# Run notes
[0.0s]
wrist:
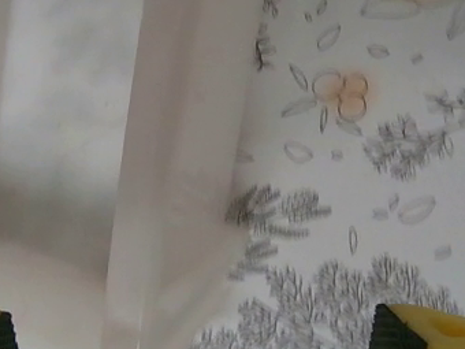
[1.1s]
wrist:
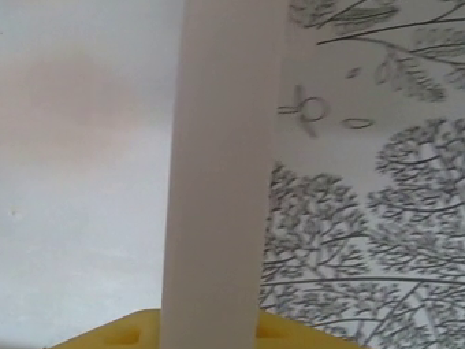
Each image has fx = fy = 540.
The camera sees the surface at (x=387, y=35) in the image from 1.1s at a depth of 13 centimetres.
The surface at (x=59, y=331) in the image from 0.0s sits 17 centimetres from the camera.
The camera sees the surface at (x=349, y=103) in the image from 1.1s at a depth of 13 centimetres.
